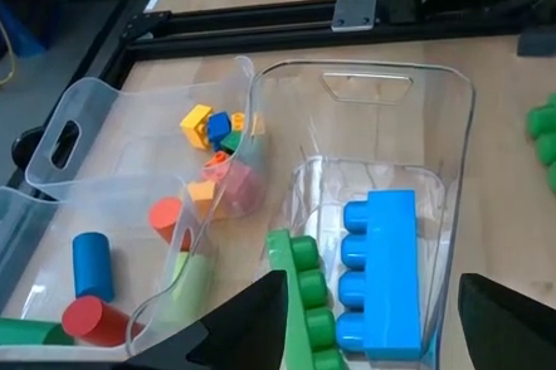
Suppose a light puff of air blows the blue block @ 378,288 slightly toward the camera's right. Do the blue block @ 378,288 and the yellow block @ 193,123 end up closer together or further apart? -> further apart
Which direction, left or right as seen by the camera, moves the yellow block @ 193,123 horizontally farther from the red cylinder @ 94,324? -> right
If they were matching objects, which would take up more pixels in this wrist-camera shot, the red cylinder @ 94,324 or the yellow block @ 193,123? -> the red cylinder
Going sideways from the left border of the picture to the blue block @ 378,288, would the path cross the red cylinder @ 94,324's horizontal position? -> yes
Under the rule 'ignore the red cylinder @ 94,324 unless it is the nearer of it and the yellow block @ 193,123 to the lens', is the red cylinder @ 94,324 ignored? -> no
